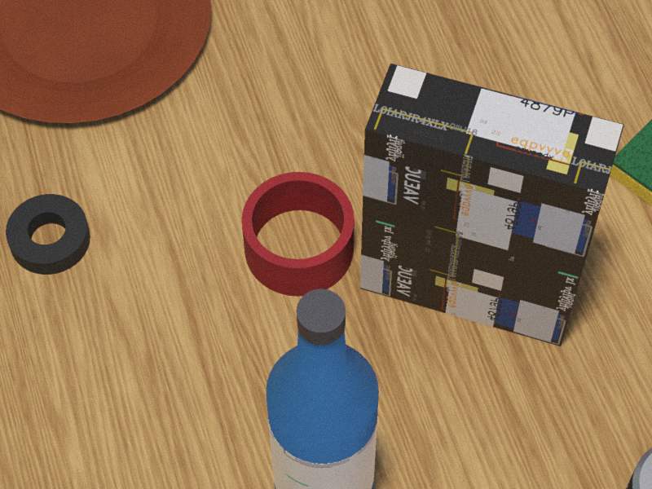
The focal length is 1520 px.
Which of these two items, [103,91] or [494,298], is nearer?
[494,298]

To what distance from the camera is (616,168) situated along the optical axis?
4.318 ft

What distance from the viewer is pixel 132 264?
1.289 m

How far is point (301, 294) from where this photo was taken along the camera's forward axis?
1.271m

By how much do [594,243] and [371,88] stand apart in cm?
24.9

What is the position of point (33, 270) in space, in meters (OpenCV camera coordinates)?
(-0.246, 0.022, 1.282)

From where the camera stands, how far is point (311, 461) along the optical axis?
1036 mm

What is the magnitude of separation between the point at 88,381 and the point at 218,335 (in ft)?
0.365

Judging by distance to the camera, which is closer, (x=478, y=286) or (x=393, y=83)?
(x=393, y=83)

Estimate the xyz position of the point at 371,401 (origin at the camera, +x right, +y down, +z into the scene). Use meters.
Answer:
(0.030, 0.104, 1.012)

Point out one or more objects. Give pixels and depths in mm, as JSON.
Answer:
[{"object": "bottle", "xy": [322, 404], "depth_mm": 986}]

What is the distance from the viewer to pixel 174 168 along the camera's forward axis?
1338mm

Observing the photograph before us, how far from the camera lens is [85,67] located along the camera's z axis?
1.389 meters

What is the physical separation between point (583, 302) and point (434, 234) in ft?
0.582

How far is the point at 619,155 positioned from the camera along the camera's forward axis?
1.314 metres

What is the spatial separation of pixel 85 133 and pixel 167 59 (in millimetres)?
102

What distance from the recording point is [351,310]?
126.6 cm

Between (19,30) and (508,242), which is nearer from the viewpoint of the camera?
(508,242)
